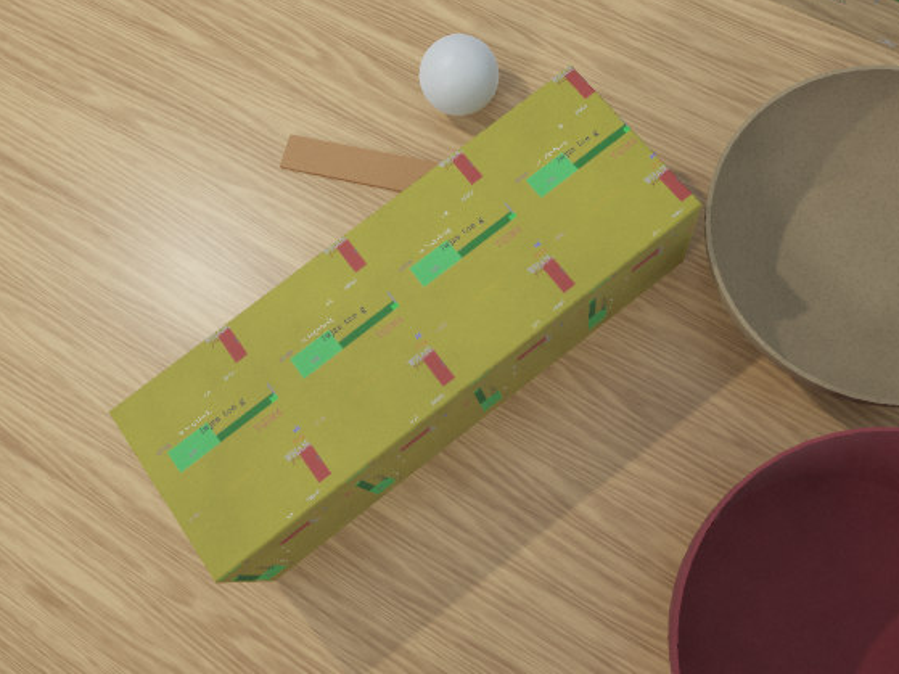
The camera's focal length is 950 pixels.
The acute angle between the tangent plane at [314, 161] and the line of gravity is 90°.
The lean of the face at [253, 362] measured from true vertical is 90°.
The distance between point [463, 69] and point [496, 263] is 126 mm.
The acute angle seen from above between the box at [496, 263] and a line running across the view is 37°.
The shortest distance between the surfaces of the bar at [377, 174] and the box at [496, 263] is 5 mm.
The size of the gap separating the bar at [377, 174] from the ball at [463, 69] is 26 mm.
